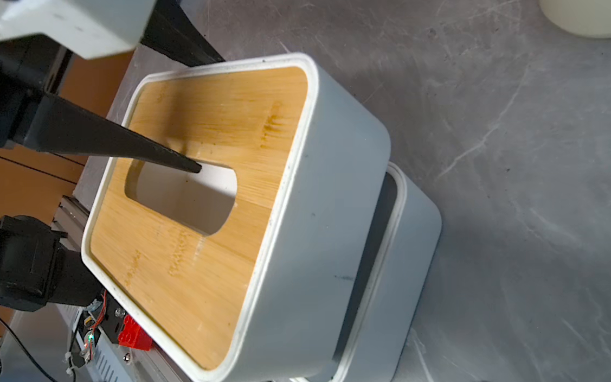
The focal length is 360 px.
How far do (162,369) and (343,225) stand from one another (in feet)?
0.995

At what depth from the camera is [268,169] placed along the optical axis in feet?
0.474

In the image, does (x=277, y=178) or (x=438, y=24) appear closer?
(x=277, y=178)

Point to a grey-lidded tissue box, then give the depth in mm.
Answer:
(393, 283), 203 mm

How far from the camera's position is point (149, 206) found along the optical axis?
20.6 cm

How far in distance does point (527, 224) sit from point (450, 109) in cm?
9.0

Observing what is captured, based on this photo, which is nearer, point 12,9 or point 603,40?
point 12,9

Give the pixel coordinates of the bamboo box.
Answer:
(225, 193)

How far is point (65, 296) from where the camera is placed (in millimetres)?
434

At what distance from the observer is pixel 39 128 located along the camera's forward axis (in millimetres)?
138

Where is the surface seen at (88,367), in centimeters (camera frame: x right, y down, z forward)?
(-27.7, 20.9, 44.8)

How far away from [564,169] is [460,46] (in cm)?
11.2

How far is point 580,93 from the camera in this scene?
218 mm

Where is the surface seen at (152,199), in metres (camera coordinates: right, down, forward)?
(-0.089, 0.005, 0.208)

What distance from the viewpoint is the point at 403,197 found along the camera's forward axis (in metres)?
0.198

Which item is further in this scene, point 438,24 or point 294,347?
point 438,24

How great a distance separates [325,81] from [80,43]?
82 millimetres

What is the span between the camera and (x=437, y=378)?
0.214 meters

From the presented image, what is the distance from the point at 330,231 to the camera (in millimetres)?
152
